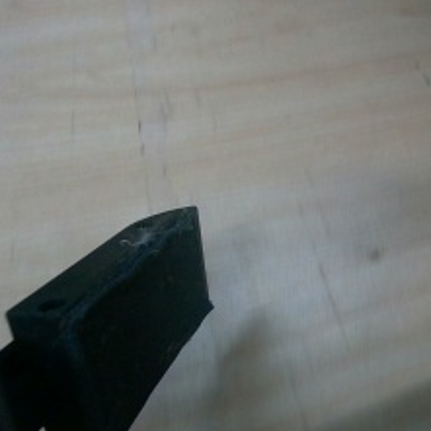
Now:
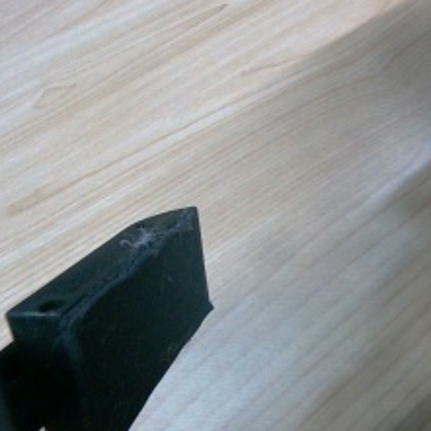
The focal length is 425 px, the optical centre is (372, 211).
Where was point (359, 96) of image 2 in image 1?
out of view
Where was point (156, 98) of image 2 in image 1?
out of view
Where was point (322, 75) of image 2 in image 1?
out of view
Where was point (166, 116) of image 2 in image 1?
out of view
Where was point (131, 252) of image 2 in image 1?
on the gripper
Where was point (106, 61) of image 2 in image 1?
out of view
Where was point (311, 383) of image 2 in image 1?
out of view
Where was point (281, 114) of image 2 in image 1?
out of view
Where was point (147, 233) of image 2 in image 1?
on the gripper
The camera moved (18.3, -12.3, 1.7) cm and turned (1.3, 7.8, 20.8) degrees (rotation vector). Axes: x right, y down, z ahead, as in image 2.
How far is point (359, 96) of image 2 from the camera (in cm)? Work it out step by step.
In image 1: out of view, so can't triangulate
Depth ~ 20.3 cm
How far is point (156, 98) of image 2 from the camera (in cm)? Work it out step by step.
In image 1: out of view, so can't triangulate
Depth ~ 20.9 cm
